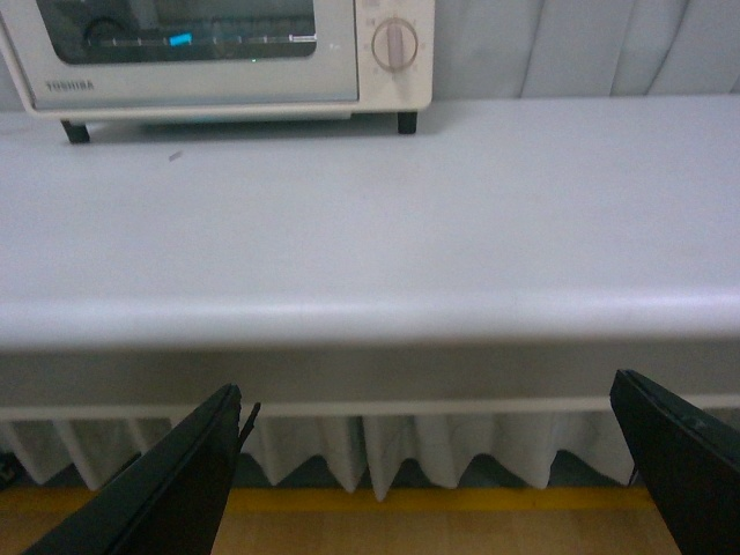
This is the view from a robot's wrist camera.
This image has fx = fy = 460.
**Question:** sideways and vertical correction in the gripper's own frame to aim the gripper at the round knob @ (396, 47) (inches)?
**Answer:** 0.6 to the right; 1.8 up

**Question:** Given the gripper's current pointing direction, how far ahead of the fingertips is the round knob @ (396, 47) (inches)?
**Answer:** 15.9

